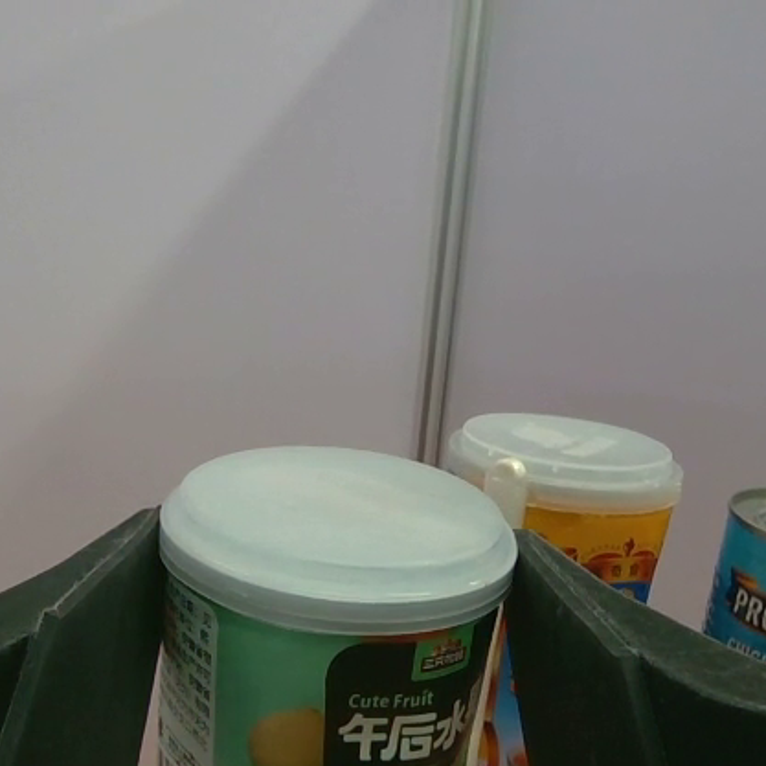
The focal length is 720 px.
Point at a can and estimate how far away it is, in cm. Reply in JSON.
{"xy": [757, 570], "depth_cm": 24.4}
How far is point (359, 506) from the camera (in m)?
0.14
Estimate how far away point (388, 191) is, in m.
0.72
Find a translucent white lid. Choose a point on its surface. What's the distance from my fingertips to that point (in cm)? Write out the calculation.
Where the fingertips would meet: at (338, 537), depth ≈ 14.9 cm
Translucent white lid: at (324, 540), depth ≈ 12.0 cm
Ahead = object depth - fingertip depth = 12.0 - 14.9 = -2.9 cm
Right of the fingertips ≈ -0.2 cm
Down from the fingertips ≈ -0.3 cm
Total distance = sqrt(ahead^2 + right^2 + down^2) = sqrt((-2.9)^2 + (-0.2)^2 + (-0.3)^2) = 2.9 cm
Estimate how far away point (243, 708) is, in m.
0.12
